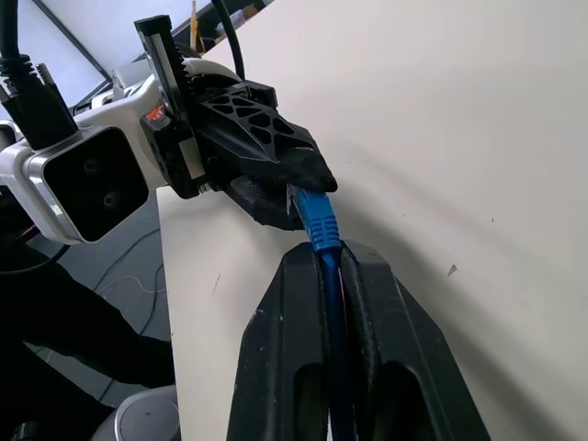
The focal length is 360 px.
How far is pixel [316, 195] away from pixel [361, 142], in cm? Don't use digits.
sixteen centimetres

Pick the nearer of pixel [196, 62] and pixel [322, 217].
pixel [322, 217]

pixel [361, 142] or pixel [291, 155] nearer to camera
pixel [291, 155]

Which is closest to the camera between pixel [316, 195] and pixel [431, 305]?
pixel [316, 195]

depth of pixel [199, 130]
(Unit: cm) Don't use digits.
fifteen centimetres

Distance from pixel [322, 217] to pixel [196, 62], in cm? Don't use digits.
twelve centimetres

